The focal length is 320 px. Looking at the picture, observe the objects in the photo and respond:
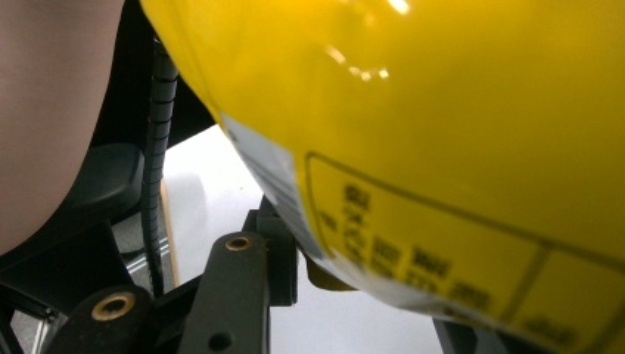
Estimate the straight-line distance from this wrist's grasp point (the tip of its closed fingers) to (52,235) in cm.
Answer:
23.1

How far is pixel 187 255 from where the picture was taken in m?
0.258

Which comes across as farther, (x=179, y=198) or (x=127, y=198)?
(x=179, y=198)

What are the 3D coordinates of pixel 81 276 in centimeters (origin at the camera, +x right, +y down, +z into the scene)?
(-19.7, 8.6, 27.3)

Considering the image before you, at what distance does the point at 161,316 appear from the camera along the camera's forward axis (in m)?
0.073

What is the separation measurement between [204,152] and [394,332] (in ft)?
0.876

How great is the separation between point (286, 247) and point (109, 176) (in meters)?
0.217

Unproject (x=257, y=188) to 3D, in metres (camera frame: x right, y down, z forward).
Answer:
(-0.049, 0.010, 0.287)

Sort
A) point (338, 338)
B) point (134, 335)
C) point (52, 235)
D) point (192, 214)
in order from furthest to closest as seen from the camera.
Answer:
point (192, 214)
point (52, 235)
point (338, 338)
point (134, 335)

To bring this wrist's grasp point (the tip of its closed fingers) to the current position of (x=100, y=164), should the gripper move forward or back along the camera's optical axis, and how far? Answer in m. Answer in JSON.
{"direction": "forward", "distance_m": 0.147}

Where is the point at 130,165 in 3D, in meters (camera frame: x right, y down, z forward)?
(-0.147, -0.009, 0.259)

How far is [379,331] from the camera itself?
0.578 feet

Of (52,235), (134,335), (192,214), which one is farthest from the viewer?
(192,214)

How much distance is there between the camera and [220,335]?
57mm

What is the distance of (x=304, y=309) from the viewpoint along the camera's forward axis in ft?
0.649

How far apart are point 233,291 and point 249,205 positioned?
212 millimetres

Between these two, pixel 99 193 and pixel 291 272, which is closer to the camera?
pixel 291 272

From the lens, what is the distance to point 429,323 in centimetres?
17.1

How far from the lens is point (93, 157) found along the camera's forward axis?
26.8cm

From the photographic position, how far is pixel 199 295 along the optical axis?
2.54 inches

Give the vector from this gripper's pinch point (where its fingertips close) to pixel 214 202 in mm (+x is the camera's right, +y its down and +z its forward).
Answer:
(-97, 17, 179)

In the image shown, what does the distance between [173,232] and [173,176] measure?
0.080m

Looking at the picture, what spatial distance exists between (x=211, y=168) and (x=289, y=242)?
25.4cm

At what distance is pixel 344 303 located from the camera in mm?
193

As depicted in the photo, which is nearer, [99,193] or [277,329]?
[277,329]

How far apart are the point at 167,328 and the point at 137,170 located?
220 millimetres
